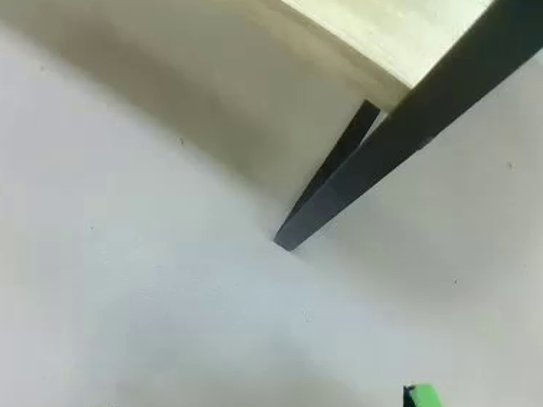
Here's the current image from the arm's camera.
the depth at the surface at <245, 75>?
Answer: 27.4 centimeters
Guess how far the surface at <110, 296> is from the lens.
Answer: 24.3 centimeters
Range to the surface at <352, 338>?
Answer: 24.5 centimeters
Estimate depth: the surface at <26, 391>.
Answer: 22.8 centimeters
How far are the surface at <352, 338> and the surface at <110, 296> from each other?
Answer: 11.9 centimeters
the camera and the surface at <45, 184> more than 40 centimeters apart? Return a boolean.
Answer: false
